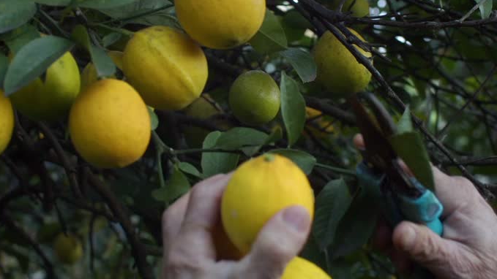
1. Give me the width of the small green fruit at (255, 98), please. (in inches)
about 1.9 inches
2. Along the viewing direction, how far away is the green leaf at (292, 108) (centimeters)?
about 81.3 centimeters
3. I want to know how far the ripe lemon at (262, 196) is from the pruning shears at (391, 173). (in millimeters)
about 130 millimeters
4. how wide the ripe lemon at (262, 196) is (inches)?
about 2.6 inches
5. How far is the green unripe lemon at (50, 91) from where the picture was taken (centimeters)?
about 80.7 centimeters
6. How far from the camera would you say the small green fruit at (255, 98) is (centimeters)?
about 99.3 centimeters
